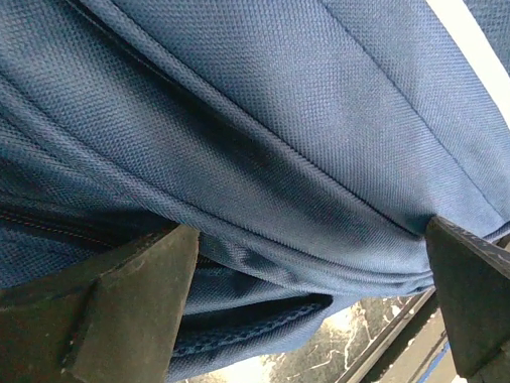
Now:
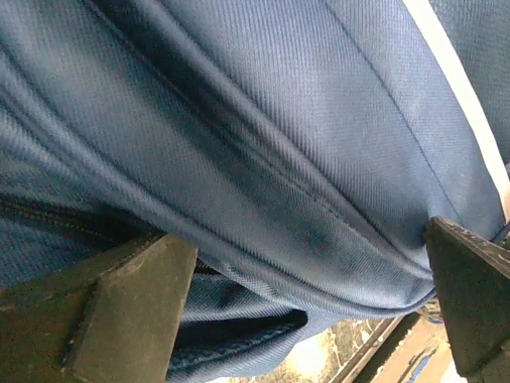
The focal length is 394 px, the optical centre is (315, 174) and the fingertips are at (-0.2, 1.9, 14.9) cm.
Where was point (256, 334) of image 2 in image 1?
[278, 316]
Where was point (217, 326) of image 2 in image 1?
[236, 311]
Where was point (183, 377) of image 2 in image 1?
[206, 362]
